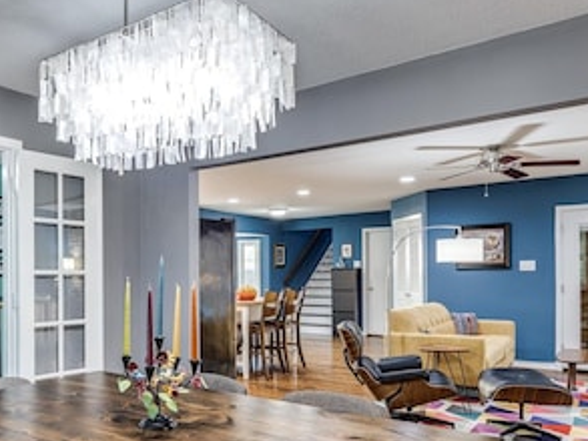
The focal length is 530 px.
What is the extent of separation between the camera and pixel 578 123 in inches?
187

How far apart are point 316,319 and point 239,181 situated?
16.8 feet

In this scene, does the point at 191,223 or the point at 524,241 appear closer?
the point at 191,223

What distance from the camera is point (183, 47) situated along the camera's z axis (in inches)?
72.6

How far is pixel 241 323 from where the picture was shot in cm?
641

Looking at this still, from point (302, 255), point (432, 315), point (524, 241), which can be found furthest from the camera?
point (302, 255)

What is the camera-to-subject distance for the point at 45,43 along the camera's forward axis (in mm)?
2657

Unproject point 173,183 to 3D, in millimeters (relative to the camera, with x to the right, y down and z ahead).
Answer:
(-937, -269, 3937)

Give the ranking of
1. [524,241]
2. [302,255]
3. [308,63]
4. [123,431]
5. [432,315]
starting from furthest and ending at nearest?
[302,255] > [524,241] > [432,315] > [308,63] > [123,431]

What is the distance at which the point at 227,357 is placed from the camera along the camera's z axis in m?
5.66

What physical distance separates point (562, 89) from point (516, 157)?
8.68 feet

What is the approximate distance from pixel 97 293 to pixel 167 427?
2.25 metres

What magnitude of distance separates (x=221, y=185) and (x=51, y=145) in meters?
3.53

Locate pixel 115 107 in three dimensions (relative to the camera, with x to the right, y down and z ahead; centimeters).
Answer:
(-70, -43, 199)

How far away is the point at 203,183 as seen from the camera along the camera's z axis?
672cm

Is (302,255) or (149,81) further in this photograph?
(302,255)

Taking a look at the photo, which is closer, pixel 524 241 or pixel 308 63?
pixel 308 63

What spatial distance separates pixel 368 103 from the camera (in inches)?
130

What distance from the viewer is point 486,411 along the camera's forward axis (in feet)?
16.1

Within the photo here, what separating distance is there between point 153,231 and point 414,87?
2100 millimetres

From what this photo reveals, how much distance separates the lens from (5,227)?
3180 millimetres

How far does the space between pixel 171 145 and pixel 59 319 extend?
1792 millimetres

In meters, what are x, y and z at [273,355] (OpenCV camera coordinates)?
(-0.34, 1.97, 7.44)
